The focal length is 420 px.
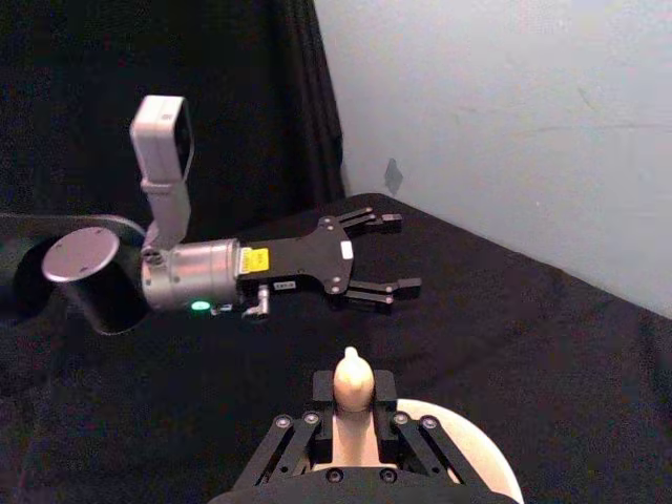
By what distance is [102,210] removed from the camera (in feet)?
2.699

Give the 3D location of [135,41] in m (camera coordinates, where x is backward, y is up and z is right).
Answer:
(-0.759, 0.391, -0.367)

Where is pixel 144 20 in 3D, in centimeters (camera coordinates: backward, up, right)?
(-75.5, 42.8, -34.9)

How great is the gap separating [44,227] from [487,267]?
0.484m

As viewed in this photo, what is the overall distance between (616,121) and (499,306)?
0.707 ft

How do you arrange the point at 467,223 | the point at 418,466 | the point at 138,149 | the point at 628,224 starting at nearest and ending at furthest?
the point at 418,466, the point at 138,149, the point at 628,224, the point at 467,223

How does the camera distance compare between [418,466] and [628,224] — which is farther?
[628,224]

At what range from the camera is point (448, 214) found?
2.229 ft

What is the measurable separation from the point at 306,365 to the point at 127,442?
0.177 meters

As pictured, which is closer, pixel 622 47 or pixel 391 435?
pixel 391 435

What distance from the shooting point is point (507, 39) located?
468 millimetres

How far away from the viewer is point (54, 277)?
0.308 meters

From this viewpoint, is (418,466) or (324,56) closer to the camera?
(418,466)

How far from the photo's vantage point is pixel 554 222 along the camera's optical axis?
1.619 ft

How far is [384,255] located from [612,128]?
1.053ft

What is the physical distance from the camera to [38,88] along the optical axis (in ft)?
2.350

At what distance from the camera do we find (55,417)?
0.416 meters

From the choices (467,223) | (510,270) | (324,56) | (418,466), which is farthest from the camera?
(324,56)

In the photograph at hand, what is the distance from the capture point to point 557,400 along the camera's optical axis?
33.8 cm

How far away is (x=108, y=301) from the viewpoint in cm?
33.0

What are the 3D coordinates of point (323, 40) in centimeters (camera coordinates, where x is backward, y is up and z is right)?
(-86.9, 44.9, -2.1)

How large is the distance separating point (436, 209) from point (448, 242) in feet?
0.351

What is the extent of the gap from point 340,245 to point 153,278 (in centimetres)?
15.4
